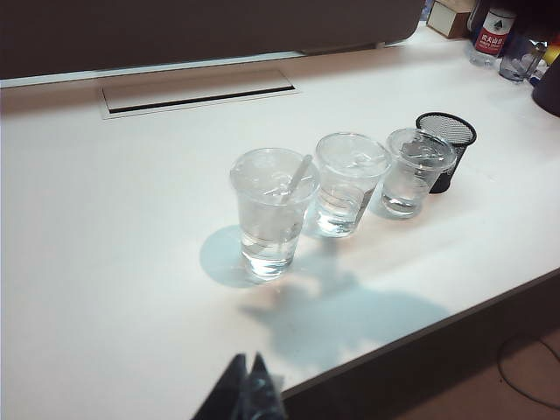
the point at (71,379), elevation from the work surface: 0.000 metres.
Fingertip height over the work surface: 0.320 metres.
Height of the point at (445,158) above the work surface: 0.106 metres.
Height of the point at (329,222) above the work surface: 0.028 metres.
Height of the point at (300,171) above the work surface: 0.147 metres.
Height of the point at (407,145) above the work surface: 0.108 metres.
